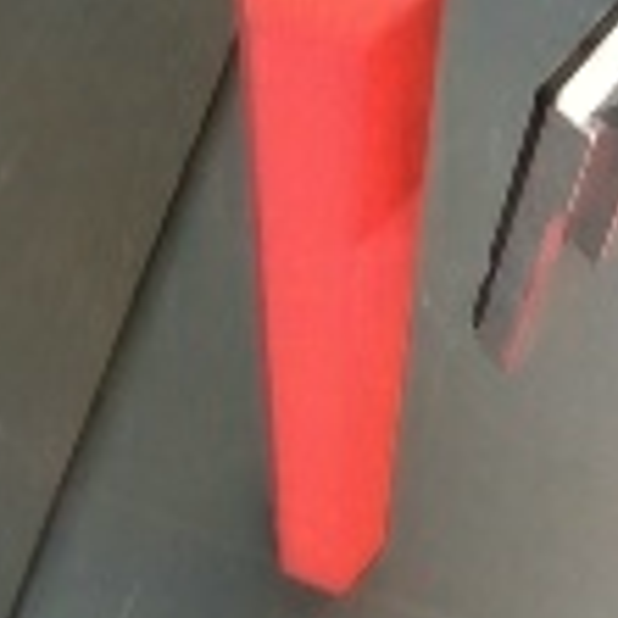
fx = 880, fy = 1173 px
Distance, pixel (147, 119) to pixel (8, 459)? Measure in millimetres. 99
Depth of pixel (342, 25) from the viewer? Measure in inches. 4.7
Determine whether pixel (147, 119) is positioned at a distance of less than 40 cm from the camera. Yep.
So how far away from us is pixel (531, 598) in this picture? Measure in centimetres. 24.1
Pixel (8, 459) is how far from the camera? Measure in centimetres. 23.5
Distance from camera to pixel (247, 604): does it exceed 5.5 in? Yep.
